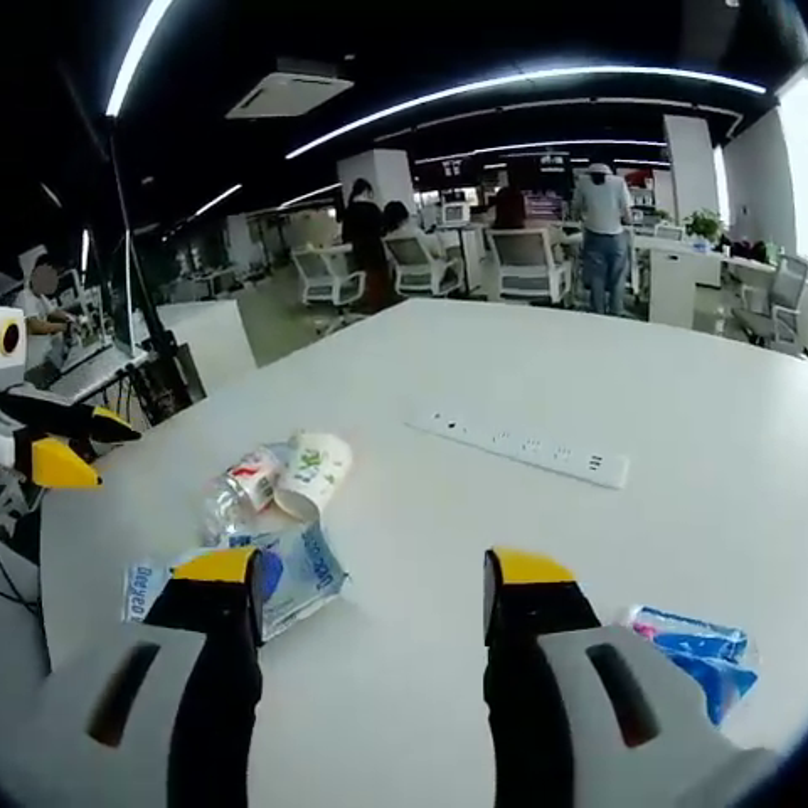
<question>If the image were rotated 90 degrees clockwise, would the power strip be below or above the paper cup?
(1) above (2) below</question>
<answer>2</answer>
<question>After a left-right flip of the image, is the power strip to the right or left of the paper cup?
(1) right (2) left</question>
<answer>2</answer>
